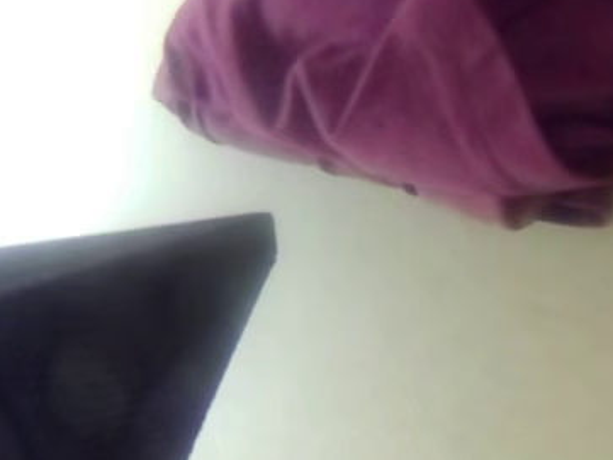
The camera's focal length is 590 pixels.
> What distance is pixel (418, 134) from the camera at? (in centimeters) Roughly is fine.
18 centimeters
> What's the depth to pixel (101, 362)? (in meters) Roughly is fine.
0.07 meters
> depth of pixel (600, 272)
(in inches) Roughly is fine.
8 inches
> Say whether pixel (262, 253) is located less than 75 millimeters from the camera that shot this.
No
